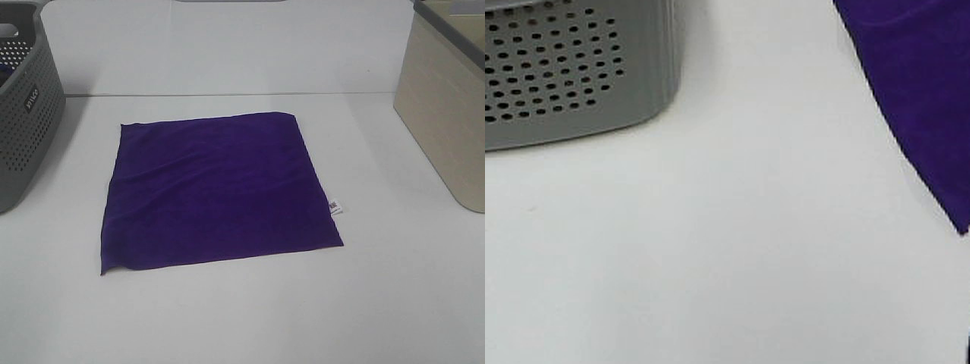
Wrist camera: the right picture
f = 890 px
* **measured depth of pixel (494,94) (millimetres):** 436
* **depth excess of pixel (747,12) over pixel (661,214) (millimetres):** 94
* **camera range to pixel (781,260) (millimetres):** 423
* **depth to pixel (919,283) (millimetres):** 411
